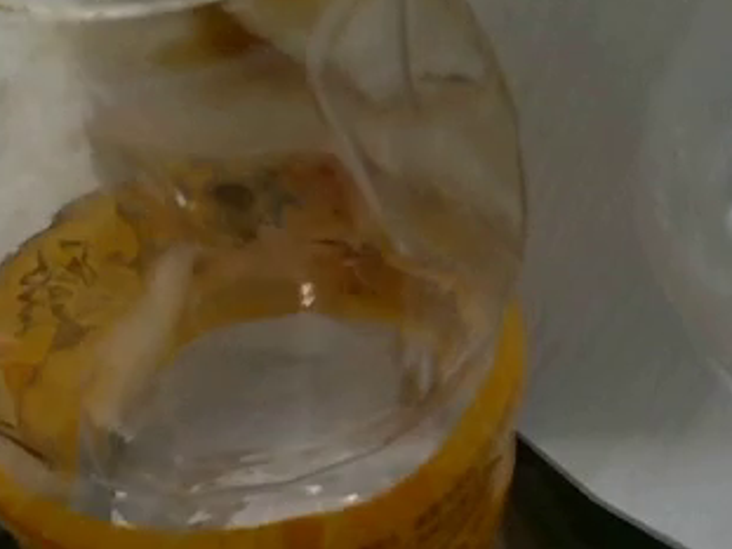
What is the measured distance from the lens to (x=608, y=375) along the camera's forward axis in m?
0.14

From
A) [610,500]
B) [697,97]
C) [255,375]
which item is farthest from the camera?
[610,500]

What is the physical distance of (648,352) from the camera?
13.7 cm

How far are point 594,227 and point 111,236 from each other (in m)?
0.06

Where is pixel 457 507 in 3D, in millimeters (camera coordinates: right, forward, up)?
(10, 95, -24)

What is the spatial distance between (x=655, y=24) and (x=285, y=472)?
0.06 m

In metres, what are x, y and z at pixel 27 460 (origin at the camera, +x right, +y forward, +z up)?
(-0.033, 0.088, -0.018)

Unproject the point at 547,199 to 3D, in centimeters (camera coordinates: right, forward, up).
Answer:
(2.2, 11.7, 0.9)

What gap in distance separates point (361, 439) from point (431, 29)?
0.04 m

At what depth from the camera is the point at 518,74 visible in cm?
10.5

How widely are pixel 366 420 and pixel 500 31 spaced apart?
0.04m

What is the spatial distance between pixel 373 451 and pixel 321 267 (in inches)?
0.72

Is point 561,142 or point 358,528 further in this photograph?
point 561,142

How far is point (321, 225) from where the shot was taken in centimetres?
8.9

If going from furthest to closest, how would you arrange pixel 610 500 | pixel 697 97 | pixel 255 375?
1. pixel 610 500
2. pixel 697 97
3. pixel 255 375

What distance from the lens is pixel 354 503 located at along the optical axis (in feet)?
0.28

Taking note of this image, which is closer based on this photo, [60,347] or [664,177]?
[60,347]

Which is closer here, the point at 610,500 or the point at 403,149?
the point at 403,149

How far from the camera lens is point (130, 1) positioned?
0.09m

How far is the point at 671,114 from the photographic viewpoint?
0.357 feet

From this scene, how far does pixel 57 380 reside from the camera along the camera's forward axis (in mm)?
87

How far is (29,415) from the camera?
0.287 feet
